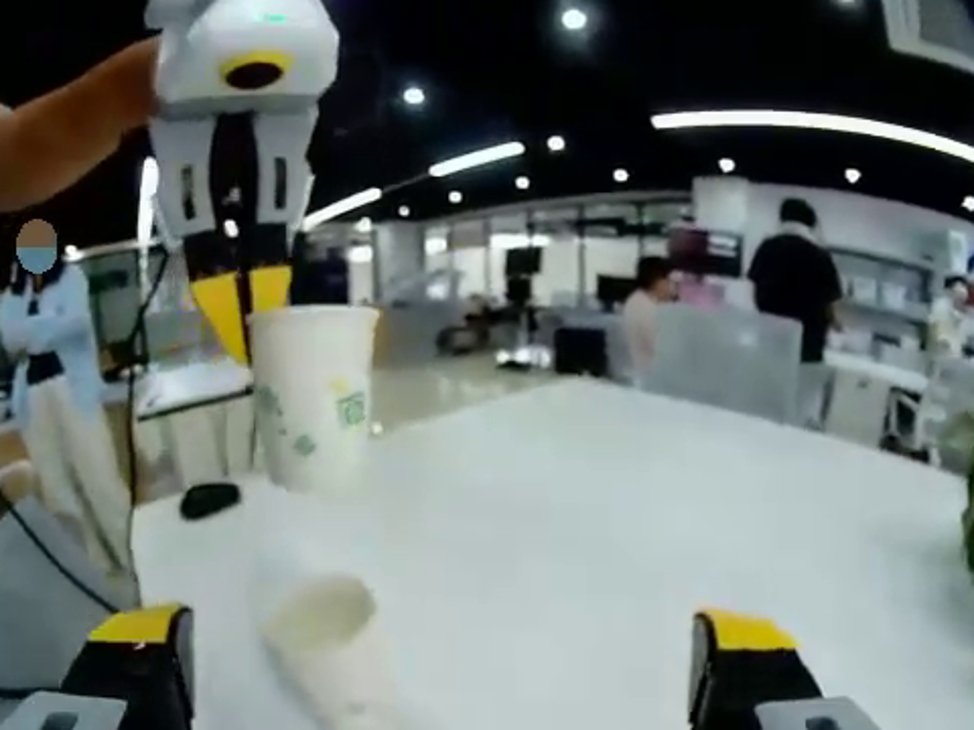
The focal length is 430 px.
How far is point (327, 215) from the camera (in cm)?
545.8
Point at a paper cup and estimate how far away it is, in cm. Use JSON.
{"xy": [309, 347], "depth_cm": 18.4}
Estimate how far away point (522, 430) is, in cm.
83.5
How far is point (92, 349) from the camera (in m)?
1.300
